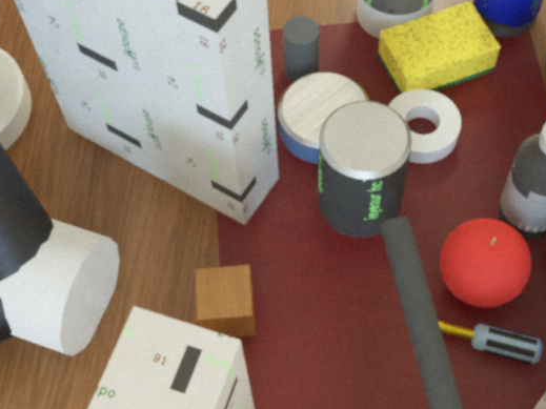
depth reading for the screwdriver located at (499, 342) = 730 millimetres
range to the box located at (154, 48) = 641 millimetres
depth to the point at (141, 136) = 782 millimetres
the point at (21, 238) observed depth = 692 millimetres
est. distance the box located at (154, 48) to the screwdriver located at (499, 342) = 355 millimetres
the point at (310, 54) depth beyond the point at (128, 373) = 314 millimetres
camera range to the point at (456, 282) = 730 millimetres
the point at (134, 352) distance from viewpoint = 537 millimetres
